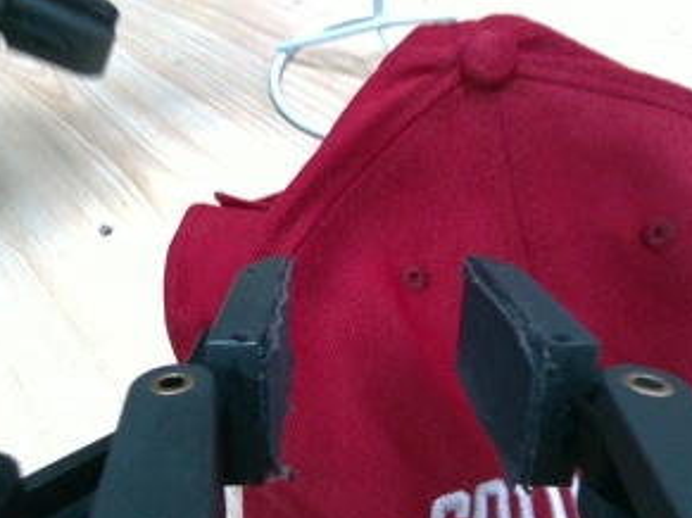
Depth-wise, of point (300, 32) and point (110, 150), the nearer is point (110, 150).
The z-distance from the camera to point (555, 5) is 34.3 centimeters.
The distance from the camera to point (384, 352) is 15.5 centimeters.
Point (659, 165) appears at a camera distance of 15.1 centimeters.
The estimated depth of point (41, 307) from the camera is 22.2 centimeters.
